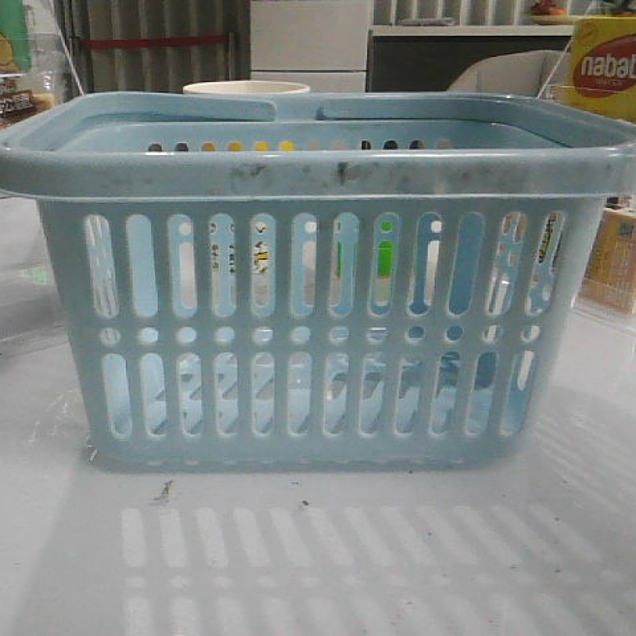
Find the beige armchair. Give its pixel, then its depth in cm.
(534, 74), 162.7 cm
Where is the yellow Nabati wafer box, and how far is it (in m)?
(631, 69), 0.589 m
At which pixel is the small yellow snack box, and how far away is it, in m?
(616, 265), 0.539 m
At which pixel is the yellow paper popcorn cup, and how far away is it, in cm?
(215, 89), 66.7 cm
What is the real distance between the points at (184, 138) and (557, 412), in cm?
31.7
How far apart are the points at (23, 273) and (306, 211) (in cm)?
44.2
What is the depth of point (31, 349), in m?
0.51
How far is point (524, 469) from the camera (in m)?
0.37
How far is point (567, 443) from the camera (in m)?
0.39
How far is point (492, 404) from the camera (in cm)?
34.7
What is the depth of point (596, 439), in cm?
39.6
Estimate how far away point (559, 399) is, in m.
0.44
